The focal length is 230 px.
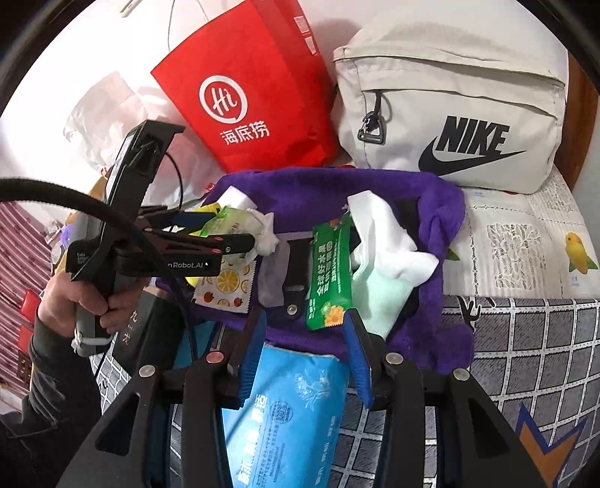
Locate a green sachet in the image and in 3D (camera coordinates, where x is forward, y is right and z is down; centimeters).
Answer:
(330, 270), at (21.8, 2.4, 1.4)

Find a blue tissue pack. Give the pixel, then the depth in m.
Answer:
(292, 413), 0.127 m

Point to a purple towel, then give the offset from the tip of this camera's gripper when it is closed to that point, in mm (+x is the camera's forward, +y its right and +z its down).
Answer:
[337, 187], offset (152, 40, -122)

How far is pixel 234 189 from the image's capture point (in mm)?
306

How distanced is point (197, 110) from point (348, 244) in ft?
1.027

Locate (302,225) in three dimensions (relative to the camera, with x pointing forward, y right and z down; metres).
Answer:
(0.285, -0.003, -0.036)

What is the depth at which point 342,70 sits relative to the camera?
211 millimetres

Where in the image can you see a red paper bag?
(255, 101)

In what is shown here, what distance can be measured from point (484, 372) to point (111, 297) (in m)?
0.320

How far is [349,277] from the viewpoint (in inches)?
7.90

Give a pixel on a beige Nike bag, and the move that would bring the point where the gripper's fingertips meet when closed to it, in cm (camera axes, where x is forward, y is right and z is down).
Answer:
(450, 112), offset (4.0, 14.9, -18.4)

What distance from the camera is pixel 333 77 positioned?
0.915ft

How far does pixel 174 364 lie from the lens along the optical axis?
0.800 ft

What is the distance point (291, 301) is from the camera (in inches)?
9.11

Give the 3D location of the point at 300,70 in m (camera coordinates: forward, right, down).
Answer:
(0.216, -0.005, -0.227)

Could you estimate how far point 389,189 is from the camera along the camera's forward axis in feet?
0.818

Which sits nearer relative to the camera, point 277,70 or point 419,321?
point 419,321

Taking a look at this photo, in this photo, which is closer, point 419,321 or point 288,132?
point 419,321

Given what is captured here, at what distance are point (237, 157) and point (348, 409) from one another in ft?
1.287

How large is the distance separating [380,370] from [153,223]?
0.227 metres

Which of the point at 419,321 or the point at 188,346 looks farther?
the point at 188,346

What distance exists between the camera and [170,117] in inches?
14.68
